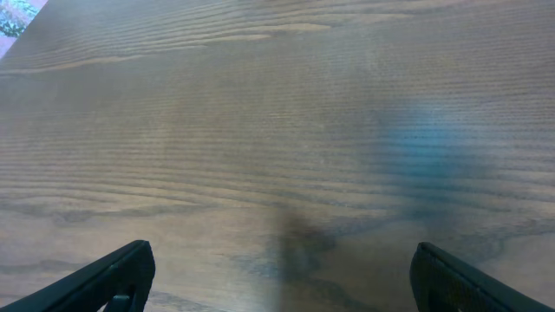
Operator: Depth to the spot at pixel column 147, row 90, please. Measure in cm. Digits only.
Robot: 30.3
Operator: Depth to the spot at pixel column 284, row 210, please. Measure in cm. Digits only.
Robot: 19.7
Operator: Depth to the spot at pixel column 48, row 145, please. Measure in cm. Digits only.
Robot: 30.6
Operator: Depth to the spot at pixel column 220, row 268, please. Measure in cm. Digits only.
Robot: 19.0
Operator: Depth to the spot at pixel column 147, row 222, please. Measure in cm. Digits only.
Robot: 22.3
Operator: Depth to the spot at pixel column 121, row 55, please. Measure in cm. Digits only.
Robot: 35.2
